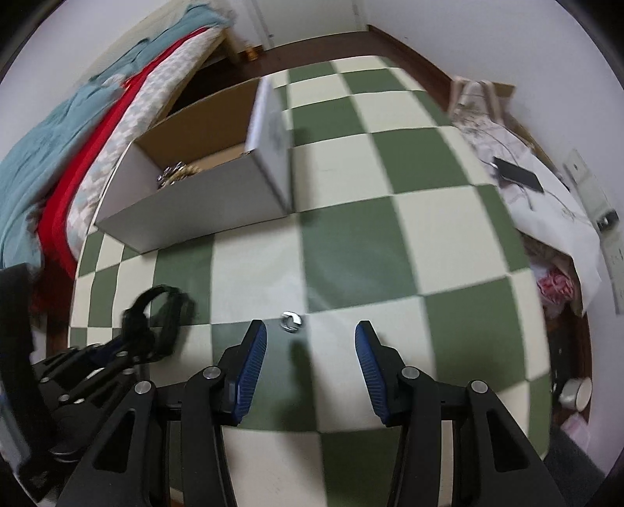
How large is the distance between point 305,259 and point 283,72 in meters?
0.34

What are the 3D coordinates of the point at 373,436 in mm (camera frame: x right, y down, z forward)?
(39, 107, 118)

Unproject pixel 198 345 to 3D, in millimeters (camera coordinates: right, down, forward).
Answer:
(-87, 62, 165)

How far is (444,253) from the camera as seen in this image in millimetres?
149

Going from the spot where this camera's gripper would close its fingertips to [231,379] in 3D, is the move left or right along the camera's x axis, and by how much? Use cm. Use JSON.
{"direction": "left", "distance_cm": 2.7}

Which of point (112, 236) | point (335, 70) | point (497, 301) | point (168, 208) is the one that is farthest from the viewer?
point (335, 70)

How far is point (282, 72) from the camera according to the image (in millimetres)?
298

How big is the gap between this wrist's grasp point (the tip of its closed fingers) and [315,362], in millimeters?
29

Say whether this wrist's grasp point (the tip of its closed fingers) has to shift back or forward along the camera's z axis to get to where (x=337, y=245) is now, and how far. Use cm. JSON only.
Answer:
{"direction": "forward", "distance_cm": 3.9}

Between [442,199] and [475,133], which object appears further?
[475,133]

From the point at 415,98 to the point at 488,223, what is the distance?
0.18m

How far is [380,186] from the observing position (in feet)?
0.59

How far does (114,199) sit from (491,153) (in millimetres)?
724

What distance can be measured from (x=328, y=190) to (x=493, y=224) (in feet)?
0.45

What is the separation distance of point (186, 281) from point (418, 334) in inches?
7.27

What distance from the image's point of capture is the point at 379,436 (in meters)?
0.12

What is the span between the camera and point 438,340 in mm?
131

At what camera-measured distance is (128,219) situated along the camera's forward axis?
15.9cm

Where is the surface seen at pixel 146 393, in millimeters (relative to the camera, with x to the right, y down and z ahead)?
(-53, 42, 56)

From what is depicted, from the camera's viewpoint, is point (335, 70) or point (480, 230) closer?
point (480, 230)

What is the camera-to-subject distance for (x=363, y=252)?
0.534ft

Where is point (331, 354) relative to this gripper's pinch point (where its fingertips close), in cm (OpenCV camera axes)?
(1.2, 1.9, 1.4)

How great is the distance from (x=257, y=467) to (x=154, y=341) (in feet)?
0.41

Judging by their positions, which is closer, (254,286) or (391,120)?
(254,286)

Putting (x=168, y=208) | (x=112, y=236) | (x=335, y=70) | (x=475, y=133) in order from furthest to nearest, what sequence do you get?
(x=475, y=133) > (x=335, y=70) > (x=112, y=236) > (x=168, y=208)

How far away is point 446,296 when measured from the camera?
139 millimetres

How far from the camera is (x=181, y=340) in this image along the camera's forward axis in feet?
0.56
